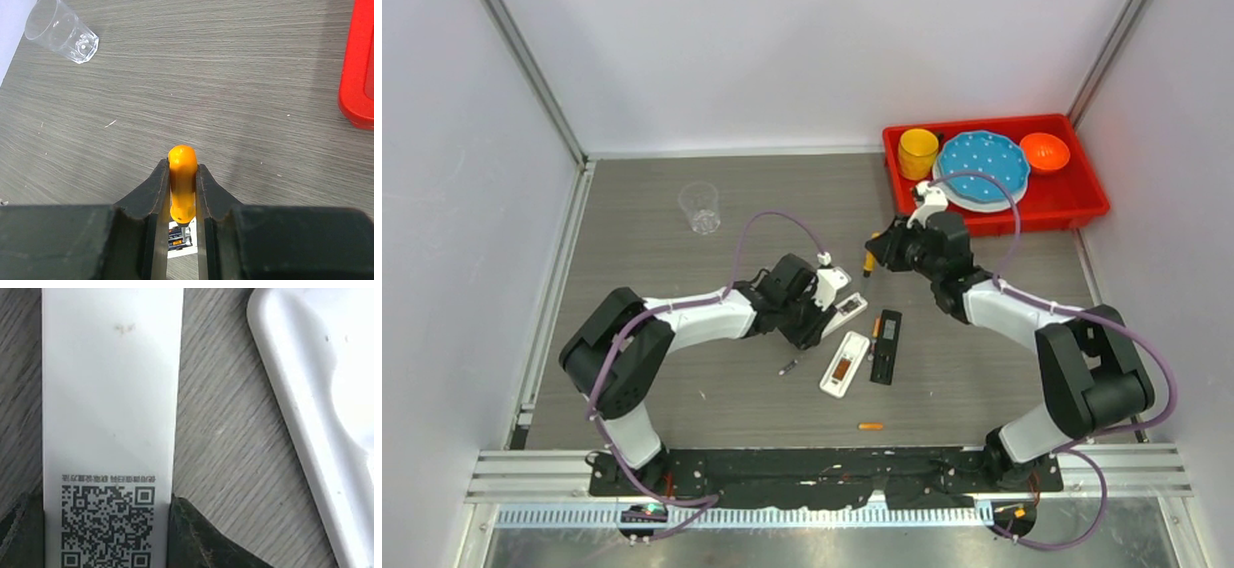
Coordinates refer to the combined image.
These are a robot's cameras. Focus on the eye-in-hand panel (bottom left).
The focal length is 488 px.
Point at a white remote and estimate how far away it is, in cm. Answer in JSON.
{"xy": [113, 395], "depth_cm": 12.3}
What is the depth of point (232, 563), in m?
0.09
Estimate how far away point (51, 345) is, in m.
0.12
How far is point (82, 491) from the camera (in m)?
0.13
